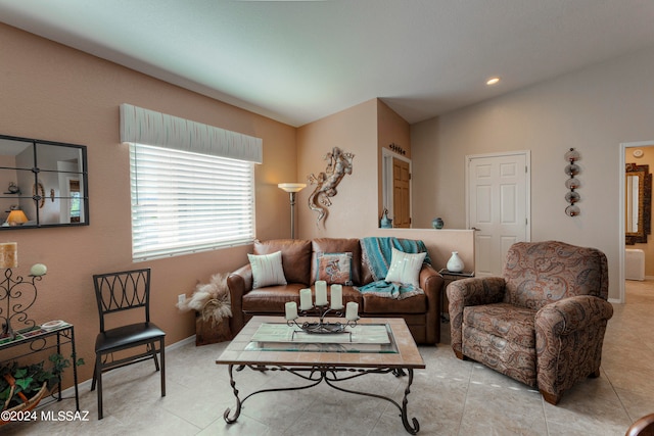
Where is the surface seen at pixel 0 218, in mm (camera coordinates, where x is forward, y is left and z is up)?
(1943, 2005, 0)

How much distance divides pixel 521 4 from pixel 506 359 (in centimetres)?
275

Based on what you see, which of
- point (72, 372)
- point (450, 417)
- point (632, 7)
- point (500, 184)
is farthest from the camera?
point (500, 184)

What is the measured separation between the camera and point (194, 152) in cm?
312

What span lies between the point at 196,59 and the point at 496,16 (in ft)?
8.21

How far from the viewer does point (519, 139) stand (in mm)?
4668

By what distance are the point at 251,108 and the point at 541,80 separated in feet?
13.1

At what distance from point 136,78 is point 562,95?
517 centimetres

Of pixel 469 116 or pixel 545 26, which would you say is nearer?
pixel 545 26

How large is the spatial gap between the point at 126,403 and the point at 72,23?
8.16ft

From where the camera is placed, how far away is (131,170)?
105 inches

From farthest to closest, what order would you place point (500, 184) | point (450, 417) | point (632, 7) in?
1. point (500, 184)
2. point (632, 7)
3. point (450, 417)

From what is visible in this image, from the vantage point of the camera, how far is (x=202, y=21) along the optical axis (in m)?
2.14

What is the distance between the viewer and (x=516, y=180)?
473 centimetres

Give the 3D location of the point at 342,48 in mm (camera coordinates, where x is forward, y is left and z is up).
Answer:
(2711, -136, 1453)

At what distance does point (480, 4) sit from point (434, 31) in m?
0.37

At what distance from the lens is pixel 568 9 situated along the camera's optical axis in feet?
9.06

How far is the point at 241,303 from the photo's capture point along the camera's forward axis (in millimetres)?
3008

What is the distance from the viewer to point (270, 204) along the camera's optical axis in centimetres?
412

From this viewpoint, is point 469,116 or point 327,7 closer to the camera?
point 327,7

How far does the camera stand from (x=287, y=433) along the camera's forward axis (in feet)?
5.86

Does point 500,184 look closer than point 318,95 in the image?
No

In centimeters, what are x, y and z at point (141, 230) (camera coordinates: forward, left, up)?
(275, 161, -11)
